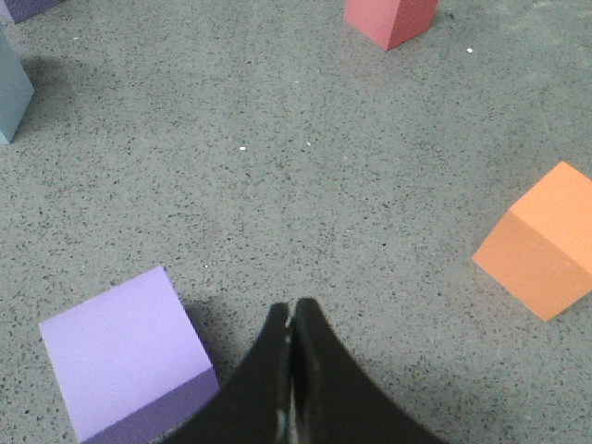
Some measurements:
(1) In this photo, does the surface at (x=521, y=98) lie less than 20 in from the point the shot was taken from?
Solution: yes
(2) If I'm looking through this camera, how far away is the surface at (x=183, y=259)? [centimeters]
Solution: Roughly 30.2 cm.
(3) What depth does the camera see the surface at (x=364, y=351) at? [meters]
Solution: Somewhere near 0.276 m.
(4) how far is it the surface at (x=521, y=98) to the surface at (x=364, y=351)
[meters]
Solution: Straight line: 0.279 m.
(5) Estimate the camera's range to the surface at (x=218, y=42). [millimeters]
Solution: About 429 mm from the camera.
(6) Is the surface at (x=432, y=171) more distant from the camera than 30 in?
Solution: no
